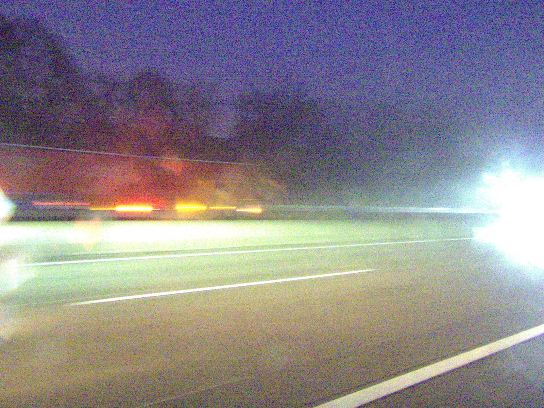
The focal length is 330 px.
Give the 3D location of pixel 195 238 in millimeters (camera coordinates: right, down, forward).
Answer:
(-2604, 1130, 11278)

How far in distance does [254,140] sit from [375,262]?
181 ft

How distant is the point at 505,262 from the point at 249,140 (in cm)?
5465

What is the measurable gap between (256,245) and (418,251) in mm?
5519

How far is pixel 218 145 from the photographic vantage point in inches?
2294

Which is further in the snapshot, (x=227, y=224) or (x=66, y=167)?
(x=66, y=167)

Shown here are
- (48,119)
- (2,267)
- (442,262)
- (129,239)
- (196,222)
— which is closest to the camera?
(2,267)

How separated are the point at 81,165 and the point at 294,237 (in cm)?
1451

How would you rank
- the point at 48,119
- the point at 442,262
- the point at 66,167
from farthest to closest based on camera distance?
the point at 48,119 → the point at 66,167 → the point at 442,262

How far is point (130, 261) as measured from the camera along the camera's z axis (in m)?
8.02

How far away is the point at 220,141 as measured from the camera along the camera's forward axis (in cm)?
5869

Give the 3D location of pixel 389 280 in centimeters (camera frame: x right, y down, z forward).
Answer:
(239, 150, 697)

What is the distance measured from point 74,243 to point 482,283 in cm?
1003

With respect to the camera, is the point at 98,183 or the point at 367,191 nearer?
the point at 98,183

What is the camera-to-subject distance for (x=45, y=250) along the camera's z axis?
29.0 feet

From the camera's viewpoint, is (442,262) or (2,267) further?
(442,262)

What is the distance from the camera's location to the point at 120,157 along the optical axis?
21.1 m

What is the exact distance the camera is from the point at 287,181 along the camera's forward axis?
50.9m

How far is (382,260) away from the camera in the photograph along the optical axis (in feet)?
31.1

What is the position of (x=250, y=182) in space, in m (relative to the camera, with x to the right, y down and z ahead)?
(-1.76, -1.60, 26.41)

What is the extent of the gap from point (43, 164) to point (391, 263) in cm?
1950

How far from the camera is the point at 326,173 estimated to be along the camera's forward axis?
54811 mm

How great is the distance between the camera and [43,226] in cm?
897
